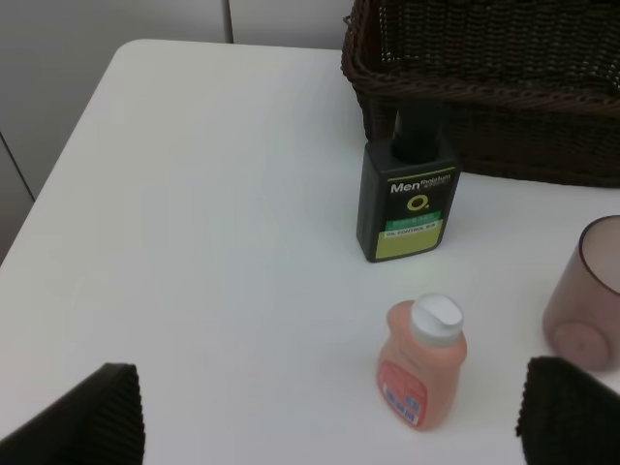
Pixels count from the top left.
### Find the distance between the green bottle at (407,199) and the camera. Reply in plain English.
From the viewpoint of this photo, the green bottle at (407,199) is 473 mm away.

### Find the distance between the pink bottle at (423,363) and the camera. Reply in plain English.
From the viewpoint of this photo, the pink bottle at (423,363) is 378 mm away.

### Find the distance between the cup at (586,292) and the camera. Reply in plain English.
From the viewpoint of this photo, the cup at (586,292) is 403 mm away.

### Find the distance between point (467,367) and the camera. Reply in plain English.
From the viewpoint of this photo, point (467,367) is 464 mm away.

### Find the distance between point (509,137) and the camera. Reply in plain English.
From the viewpoint of this photo, point (509,137) is 549 mm away.

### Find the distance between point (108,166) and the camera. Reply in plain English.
From the viewpoint of this photo, point (108,166) is 607 mm away.

